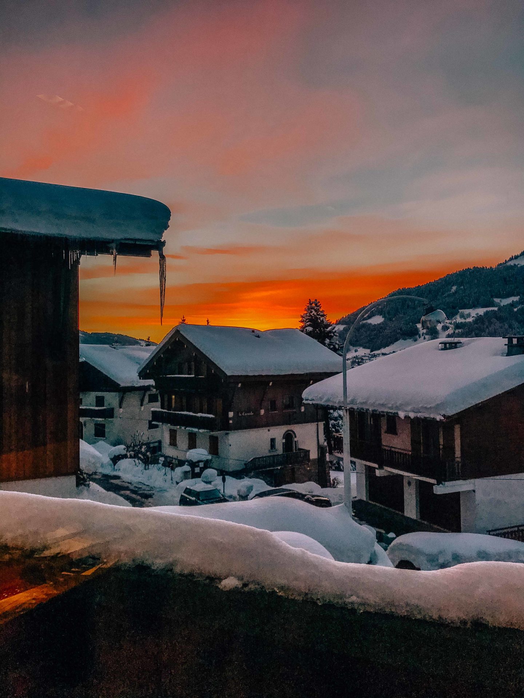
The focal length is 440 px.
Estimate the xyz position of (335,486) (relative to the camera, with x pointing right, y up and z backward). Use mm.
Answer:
(4916, -9210, -29719)

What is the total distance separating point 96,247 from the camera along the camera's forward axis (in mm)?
9555

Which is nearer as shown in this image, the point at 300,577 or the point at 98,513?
the point at 300,577

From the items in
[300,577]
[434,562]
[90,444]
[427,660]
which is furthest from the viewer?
[90,444]

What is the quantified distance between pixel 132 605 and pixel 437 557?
1150 cm

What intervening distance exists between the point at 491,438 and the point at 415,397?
3292 mm

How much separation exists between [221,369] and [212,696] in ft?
78.1

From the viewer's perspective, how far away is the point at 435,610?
2.20m

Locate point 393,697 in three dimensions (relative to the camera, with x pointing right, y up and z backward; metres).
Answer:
(0.58, -1.53, -1.94)

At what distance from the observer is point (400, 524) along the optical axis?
1900 centimetres

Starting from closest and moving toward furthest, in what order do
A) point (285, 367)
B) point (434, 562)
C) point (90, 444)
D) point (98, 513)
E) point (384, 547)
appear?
1. point (98, 513)
2. point (434, 562)
3. point (384, 547)
4. point (285, 367)
5. point (90, 444)

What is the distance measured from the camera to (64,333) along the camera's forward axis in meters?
9.56

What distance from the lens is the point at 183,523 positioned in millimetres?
2838

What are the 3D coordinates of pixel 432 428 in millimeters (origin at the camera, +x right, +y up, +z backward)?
(6364, -2982, -16547)

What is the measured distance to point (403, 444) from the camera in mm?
18297

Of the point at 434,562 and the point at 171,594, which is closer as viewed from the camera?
the point at 171,594

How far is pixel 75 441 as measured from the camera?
975 centimetres

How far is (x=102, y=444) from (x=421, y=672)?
35.5m

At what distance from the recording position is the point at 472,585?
2297 mm

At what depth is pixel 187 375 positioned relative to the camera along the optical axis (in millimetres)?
29219

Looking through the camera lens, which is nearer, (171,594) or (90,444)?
(171,594)

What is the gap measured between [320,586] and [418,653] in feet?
1.75

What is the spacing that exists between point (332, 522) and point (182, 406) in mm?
24633
